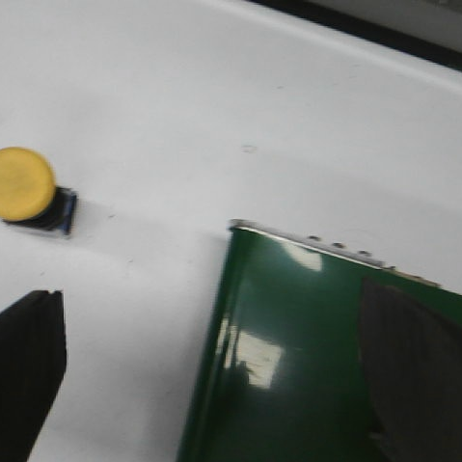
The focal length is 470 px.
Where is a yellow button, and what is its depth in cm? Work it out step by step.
Pixel: (13, 178)
Edge pixels: (15, 148), (15, 220)
Span in the image = 220 - 148 = 72 px
Real span ≈ 3.7 cm
Depth = focal length × real span / span in the image = 470 × 3.7 / 72 = 24.2 cm
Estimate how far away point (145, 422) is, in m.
0.281
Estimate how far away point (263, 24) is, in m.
0.360
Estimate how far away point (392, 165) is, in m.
0.340
